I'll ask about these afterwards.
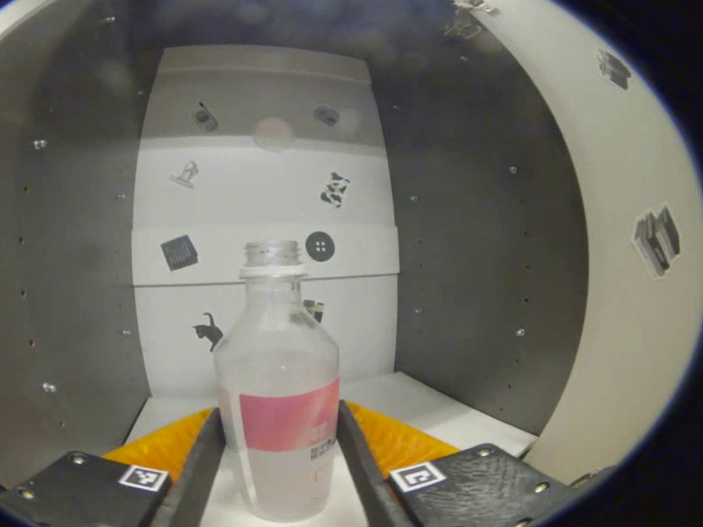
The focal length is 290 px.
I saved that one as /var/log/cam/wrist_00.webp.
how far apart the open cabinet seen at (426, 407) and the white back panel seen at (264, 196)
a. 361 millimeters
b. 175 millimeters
a
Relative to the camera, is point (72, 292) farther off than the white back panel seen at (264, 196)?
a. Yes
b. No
b
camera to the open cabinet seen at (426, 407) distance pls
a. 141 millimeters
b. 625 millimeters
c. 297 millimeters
c
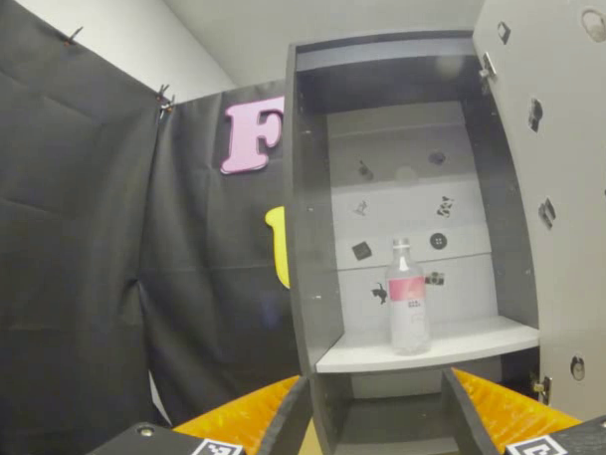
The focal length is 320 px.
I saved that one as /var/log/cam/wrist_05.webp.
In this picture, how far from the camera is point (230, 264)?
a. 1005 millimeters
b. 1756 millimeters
a
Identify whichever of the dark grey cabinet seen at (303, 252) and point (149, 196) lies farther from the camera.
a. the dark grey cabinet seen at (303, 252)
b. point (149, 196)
b
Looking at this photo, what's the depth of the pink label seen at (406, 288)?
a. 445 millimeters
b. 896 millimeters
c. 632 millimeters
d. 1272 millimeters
a
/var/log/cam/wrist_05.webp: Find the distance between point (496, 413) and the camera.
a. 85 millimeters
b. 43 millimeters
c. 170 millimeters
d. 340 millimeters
a
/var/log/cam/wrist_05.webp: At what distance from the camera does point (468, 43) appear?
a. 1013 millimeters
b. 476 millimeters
b
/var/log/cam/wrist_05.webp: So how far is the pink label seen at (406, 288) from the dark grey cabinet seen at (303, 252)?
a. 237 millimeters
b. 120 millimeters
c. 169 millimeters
c
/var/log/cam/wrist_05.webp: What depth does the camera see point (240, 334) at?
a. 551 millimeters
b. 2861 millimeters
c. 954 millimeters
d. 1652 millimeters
c
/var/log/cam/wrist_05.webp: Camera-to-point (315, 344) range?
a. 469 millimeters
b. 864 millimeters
a
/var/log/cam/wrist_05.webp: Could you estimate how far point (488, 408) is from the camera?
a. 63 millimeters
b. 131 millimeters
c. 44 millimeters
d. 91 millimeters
d
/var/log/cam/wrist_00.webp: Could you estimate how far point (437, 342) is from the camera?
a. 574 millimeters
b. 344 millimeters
b
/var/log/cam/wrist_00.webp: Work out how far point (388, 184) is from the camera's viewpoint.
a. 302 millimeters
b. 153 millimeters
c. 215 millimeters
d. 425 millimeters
d
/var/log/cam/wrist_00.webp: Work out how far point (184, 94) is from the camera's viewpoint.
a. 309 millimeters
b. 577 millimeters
a
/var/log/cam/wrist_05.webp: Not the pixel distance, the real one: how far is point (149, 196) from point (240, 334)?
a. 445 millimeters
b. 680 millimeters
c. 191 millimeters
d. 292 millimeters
b
